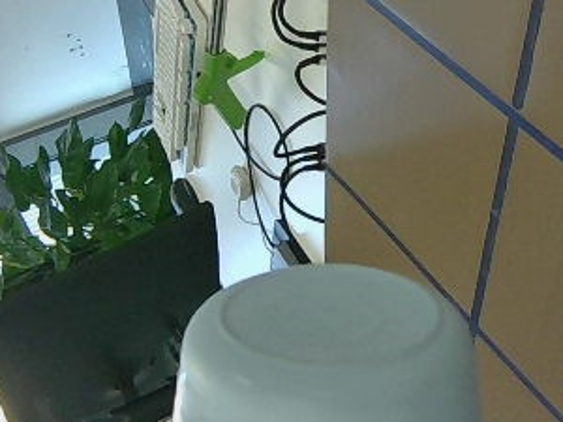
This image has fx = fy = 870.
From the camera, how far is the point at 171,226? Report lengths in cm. 107.9 cm
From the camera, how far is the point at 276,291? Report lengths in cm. 18.2 cm
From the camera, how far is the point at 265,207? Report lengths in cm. 133.0 cm
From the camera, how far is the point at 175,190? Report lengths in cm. 169.9 cm
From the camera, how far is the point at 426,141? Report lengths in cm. 71.2 cm
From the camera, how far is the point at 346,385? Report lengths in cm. 15.7 cm
